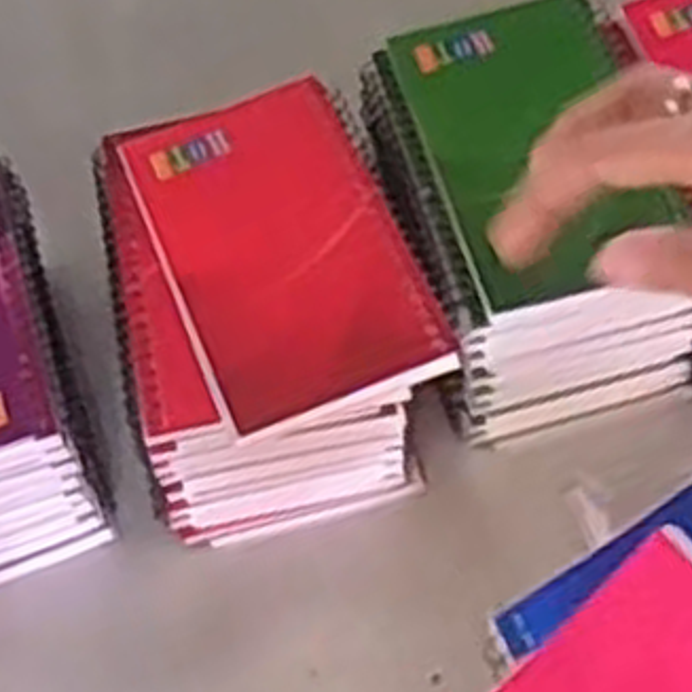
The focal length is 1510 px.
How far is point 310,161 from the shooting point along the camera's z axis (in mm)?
544

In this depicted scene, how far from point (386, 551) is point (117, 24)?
0.918 feet

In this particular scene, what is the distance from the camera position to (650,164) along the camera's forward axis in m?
0.428

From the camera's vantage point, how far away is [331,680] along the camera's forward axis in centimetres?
55.2

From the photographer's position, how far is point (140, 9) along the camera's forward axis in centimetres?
69.6

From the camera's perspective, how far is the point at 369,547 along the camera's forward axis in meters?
0.575

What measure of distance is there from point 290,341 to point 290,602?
0.108m

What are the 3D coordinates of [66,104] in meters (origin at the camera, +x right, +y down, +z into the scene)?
(-0.123, -0.106, 0.652)

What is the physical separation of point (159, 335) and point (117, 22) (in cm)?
22.7

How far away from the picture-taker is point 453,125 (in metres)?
0.547

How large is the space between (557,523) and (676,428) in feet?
0.200

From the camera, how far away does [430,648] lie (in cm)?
55.8

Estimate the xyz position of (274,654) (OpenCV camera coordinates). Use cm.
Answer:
(-2.6, 11.0, 55.7)

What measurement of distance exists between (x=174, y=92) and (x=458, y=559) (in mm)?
243

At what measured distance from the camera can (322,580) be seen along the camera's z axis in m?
0.569

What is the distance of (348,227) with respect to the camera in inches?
20.83

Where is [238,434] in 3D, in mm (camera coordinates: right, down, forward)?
(-36, 29, 500)
